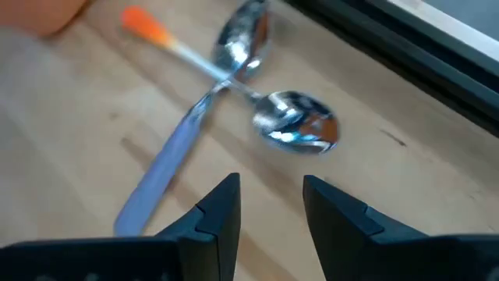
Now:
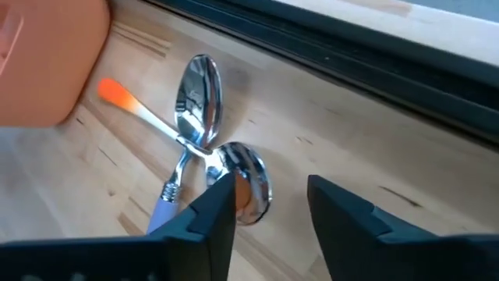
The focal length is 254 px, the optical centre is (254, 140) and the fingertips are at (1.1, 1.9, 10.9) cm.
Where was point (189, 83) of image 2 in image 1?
[238, 20]
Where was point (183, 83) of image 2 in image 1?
[231, 21]
